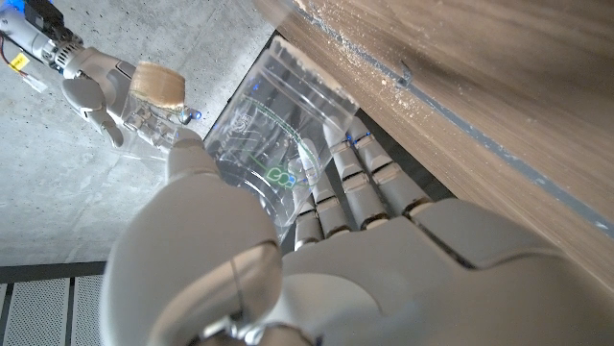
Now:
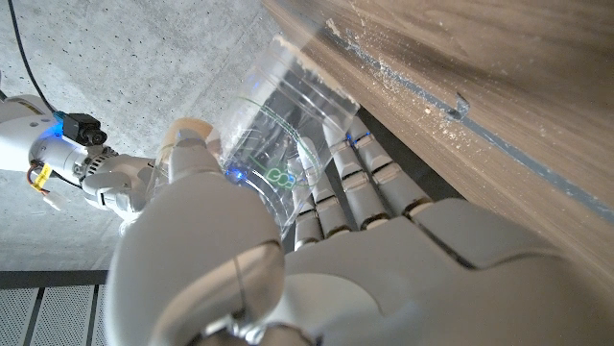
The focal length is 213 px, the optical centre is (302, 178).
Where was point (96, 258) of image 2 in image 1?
[69, 250]
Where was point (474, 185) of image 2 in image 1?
[429, 154]
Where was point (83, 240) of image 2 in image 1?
[53, 232]
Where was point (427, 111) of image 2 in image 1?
[384, 82]
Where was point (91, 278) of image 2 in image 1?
[66, 271]
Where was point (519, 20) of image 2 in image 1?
out of view
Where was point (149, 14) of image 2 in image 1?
out of view
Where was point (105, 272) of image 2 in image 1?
[80, 264]
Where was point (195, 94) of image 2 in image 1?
hidden
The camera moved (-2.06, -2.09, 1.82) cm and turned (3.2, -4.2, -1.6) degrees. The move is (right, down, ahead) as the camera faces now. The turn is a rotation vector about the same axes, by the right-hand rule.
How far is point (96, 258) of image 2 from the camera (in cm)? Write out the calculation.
Match in image 1: (69, 250)
Lens distortion: small, but non-square pixels can throw off triangulation
Depth ≈ 117.1 cm
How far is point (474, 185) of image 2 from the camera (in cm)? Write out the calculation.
Match in image 1: (429, 154)
Lens distortion: small
With the camera's turn undone = (429, 154) rotated by (-3.2, 4.2, 1.6) degrees = (451, 169)
Disparity in x = 451 − 474 = -23 px
Pixels from centre = 451 − 302 = 149 px
Depth = (focal length × move right − pixels from centre × move ahead) ÷ disparity = (213 × (-2.06) − 149 × 1.82) ÷ (-23) = (-438.78 − 271.18) ÷ (-23) = -709.96 ÷ (-23) = 30.9 cm
